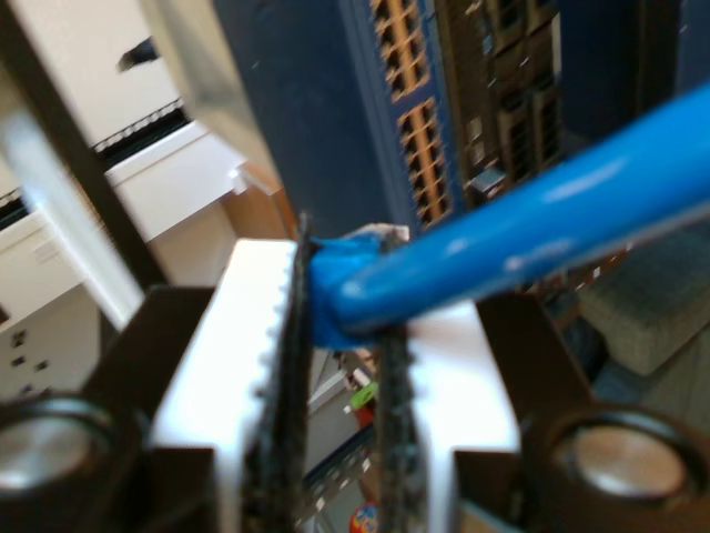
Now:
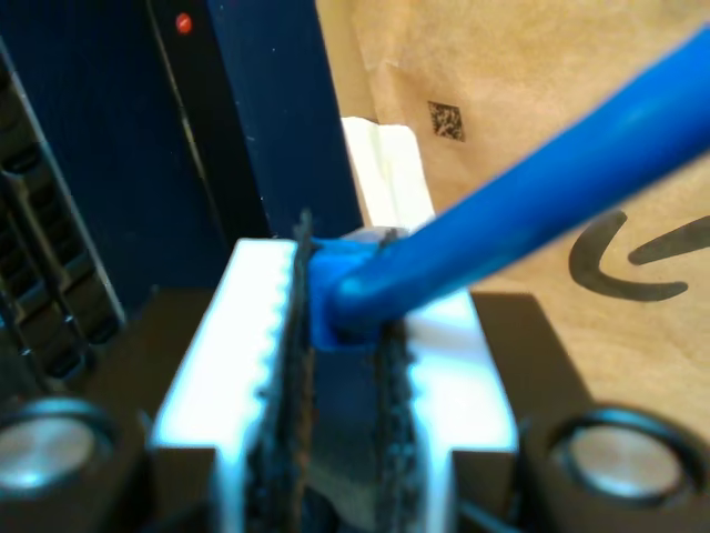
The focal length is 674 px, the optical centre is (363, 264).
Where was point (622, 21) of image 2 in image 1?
out of view
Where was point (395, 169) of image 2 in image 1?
out of view
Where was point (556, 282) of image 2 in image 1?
out of view
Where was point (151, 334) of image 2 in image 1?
on the gripper
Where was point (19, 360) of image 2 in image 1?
[484, 92]
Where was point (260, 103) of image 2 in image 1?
out of view
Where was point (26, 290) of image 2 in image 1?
[504, 29]
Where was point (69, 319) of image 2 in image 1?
[523, 65]
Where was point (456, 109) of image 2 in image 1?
out of view
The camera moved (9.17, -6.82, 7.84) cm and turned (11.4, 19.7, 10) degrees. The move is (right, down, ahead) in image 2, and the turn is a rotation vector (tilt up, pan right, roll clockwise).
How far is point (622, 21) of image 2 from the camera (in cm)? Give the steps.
Same point in image 1: out of view, so can't triangulate
Depth ≈ 27.0 cm
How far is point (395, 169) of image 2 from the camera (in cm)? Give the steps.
Same point in image 1: out of view, so can't triangulate
Depth ≈ 36.8 cm
